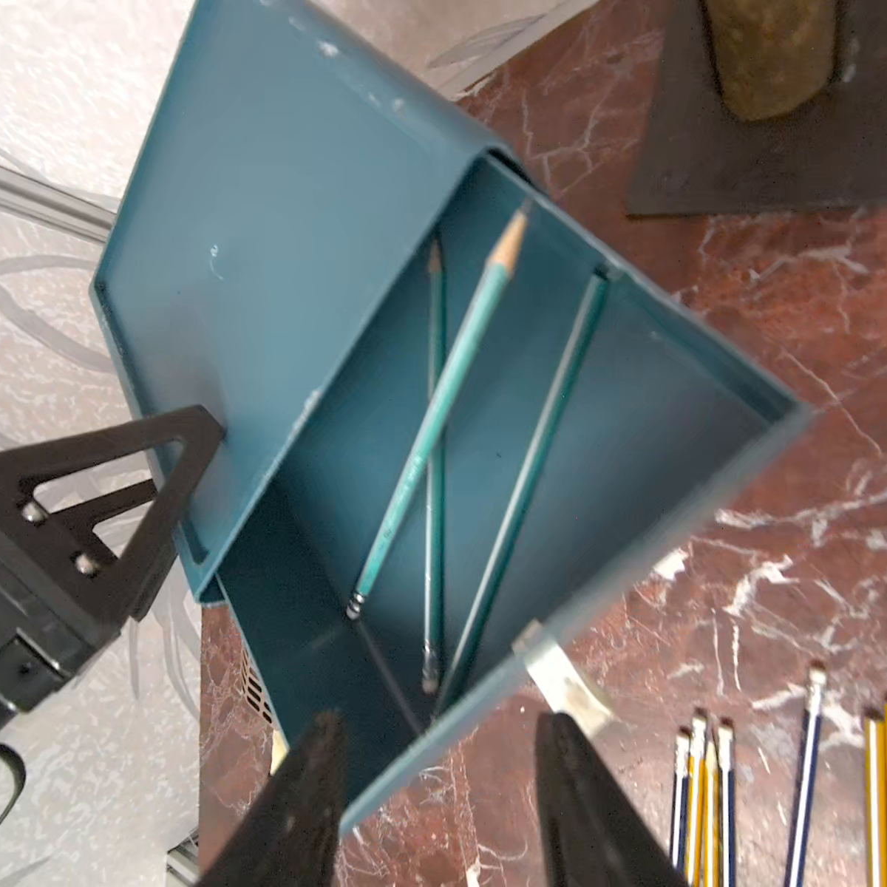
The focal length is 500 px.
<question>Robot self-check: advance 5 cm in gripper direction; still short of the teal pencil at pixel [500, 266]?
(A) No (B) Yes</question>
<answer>B</answer>
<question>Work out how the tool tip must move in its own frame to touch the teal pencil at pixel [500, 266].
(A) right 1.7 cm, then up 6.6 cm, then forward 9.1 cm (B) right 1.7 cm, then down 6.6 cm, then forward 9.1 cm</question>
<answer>A</answer>
